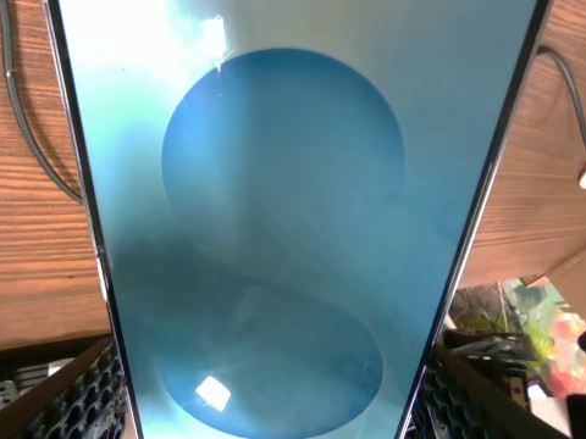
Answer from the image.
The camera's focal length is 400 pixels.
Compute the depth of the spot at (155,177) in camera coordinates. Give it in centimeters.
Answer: 7.1 centimeters
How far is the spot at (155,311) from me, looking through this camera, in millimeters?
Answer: 84 millimeters
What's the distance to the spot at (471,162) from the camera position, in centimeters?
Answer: 6.8 centimeters
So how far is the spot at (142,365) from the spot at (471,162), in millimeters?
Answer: 82 millimeters
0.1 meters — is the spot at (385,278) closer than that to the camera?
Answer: yes
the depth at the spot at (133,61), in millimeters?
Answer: 63 millimeters
